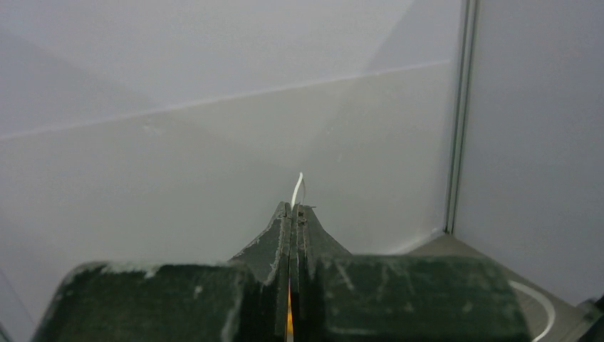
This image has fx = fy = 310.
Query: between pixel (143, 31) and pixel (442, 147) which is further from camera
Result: Pixel (442, 147)
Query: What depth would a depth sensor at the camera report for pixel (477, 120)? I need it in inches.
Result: 35.7 inches
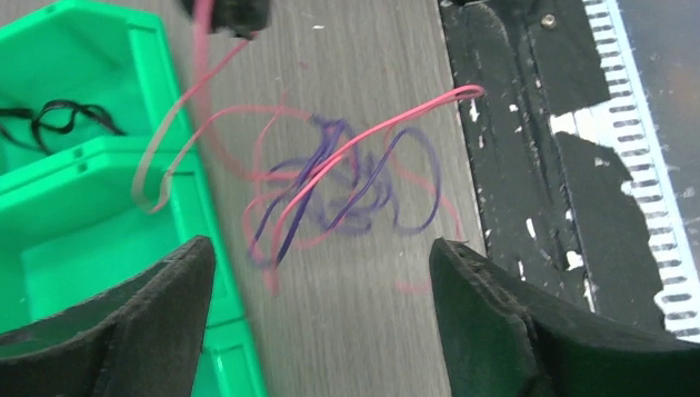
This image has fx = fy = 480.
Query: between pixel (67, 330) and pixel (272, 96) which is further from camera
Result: Pixel (272, 96)
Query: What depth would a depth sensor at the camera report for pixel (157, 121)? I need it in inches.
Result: 13.0 inches
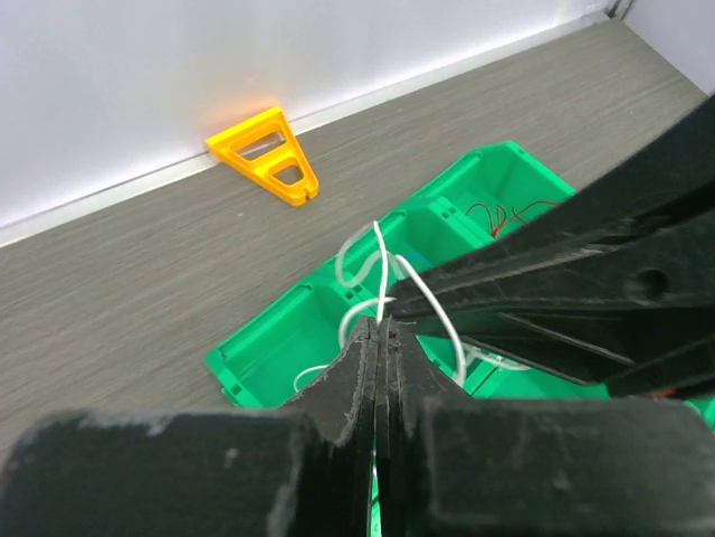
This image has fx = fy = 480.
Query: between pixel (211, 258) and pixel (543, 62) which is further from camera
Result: Pixel (543, 62)
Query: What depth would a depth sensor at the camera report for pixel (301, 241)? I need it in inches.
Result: 20.2 inches
